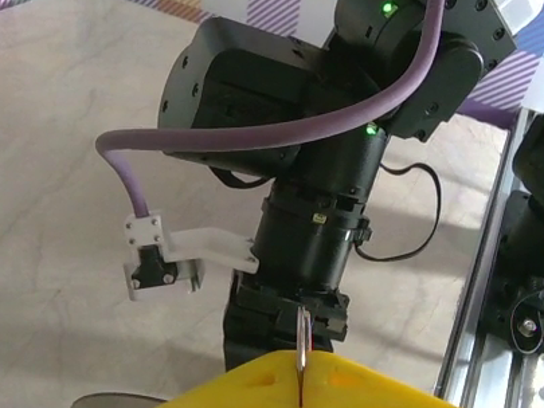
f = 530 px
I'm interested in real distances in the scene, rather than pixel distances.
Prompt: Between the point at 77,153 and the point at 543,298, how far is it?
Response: 45.3 cm

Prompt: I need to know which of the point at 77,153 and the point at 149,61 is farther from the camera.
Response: The point at 149,61

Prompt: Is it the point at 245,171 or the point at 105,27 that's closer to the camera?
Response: The point at 245,171

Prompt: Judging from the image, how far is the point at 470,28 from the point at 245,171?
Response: 12.5 cm

